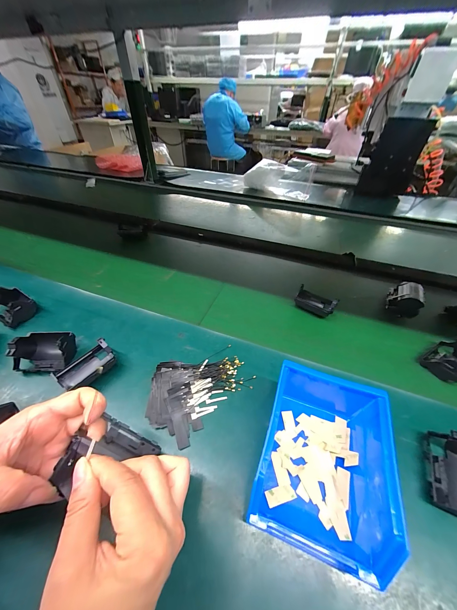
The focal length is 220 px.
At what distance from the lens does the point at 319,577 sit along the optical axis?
18.5 centimetres

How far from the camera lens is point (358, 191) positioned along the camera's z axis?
1024 mm

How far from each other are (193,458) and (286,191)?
3.276 feet

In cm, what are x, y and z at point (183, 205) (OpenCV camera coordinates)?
(-16.8, -37.1, 81.8)

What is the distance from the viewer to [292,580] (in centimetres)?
18.4

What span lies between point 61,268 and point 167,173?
81.7 centimetres

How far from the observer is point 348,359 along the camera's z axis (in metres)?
0.360

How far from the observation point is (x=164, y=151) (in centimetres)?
172.9

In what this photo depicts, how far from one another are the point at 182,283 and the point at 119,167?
1.008 metres

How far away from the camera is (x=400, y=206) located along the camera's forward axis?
915mm

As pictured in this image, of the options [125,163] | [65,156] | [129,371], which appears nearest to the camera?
[129,371]

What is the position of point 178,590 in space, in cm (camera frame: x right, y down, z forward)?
(-4.2, 23.9, 18.3)

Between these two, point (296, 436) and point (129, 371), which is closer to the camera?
point (296, 436)

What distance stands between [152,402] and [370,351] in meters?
0.345

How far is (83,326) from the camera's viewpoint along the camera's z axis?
379mm

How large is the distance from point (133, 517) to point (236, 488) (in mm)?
141

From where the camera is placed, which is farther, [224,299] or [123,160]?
[123,160]

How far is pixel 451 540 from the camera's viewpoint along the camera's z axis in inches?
7.92

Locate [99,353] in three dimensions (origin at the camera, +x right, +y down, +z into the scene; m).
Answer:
(-0.195, 0.073, 0.331)

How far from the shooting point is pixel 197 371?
0.305 metres

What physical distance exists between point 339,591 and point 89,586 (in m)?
0.199

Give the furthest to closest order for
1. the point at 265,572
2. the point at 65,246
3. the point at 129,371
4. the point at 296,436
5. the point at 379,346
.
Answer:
1. the point at 65,246
2. the point at 379,346
3. the point at 129,371
4. the point at 296,436
5. the point at 265,572
